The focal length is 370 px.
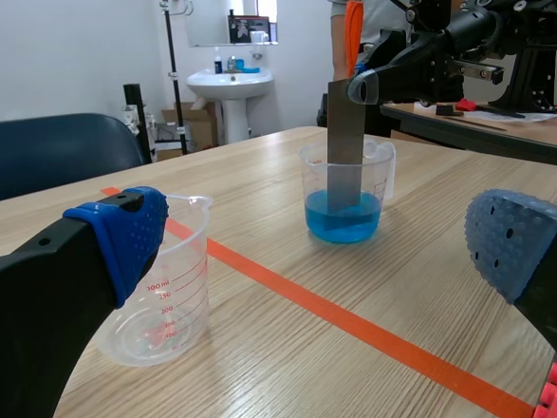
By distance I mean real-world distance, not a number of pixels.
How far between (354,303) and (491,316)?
99mm

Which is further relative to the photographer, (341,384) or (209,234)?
(209,234)

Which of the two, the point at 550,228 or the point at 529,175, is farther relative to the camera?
the point at 529,175

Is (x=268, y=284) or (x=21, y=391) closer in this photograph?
(x=21, y=391)

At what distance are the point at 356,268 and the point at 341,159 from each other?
11.1 centimetres

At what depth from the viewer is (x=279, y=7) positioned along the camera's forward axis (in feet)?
7.229

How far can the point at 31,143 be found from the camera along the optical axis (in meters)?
0.638

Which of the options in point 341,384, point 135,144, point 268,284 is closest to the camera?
point 341,384

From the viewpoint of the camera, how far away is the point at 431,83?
13.02 inches

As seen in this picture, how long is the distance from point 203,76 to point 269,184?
2167 millimetres

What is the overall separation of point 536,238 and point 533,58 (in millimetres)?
1047

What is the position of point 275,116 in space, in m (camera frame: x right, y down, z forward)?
(-0.019, -0.626, 2.529)

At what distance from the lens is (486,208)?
93 millimetres

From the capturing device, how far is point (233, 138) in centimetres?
255.7

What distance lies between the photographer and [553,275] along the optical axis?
75 millimetres

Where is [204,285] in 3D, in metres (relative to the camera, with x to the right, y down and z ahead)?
(-0.048, 0.049, 0.240)

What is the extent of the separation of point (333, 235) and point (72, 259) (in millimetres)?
307

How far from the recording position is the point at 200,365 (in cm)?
23.4

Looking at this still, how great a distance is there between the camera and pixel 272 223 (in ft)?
1.382

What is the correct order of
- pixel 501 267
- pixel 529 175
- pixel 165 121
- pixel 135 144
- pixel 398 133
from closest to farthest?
pixel 501 267 < pixel 529 175 < pixel 135 144 < pixel 398 133 < pixel 165 121

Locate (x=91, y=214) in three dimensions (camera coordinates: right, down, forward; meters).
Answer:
(-0.041, 0.001, 0.082)

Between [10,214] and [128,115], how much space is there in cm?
151.2

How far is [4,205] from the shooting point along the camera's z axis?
0.479 meters
